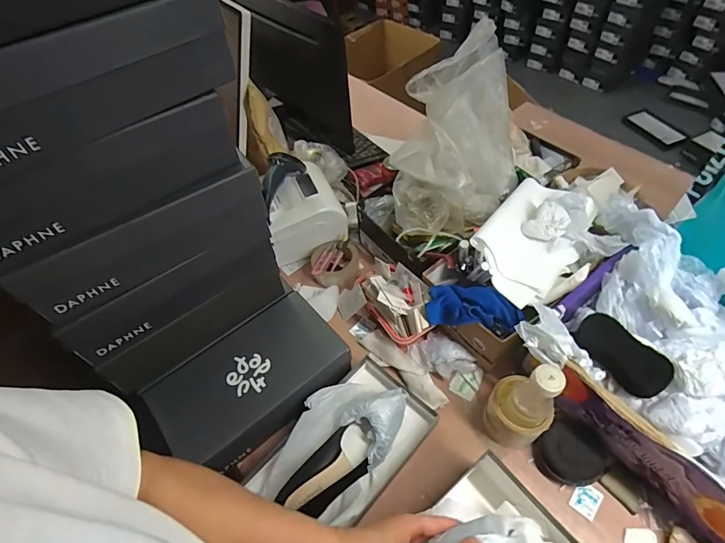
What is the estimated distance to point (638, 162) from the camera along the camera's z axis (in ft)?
3.64

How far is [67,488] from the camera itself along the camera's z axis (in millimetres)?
233

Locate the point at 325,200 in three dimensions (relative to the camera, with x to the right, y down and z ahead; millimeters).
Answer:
(-75, -144, 830)

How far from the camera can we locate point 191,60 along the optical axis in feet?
1.37

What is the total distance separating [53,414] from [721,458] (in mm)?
760

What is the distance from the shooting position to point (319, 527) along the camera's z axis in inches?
15.11

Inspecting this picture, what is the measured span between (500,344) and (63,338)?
0.63 m

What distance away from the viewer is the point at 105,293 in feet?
1.65

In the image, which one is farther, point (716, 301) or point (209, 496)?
point (716, 301)

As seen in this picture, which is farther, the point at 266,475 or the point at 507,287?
the point at 507,287

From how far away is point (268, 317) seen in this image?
0.72m

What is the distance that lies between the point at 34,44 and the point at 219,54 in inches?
6.21

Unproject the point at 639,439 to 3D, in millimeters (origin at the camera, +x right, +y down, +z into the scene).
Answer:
(375, 227, 553)

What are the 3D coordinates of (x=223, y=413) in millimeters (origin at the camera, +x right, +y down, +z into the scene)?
(-210, 215, 618)

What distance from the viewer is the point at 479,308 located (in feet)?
2.23

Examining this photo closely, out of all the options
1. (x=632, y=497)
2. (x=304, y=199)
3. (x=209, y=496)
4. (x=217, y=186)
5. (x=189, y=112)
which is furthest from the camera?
(x=304, y=199)

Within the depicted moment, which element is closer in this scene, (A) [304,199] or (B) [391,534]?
(B) [391,534]

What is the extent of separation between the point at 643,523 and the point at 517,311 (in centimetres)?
33.7

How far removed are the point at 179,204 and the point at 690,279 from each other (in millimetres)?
747

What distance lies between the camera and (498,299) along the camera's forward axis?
706mm

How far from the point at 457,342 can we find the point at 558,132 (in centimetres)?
82.5

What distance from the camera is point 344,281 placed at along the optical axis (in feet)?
2.75

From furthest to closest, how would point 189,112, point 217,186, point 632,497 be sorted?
1. point 632,497
2. point 217,186
3. point 189,112
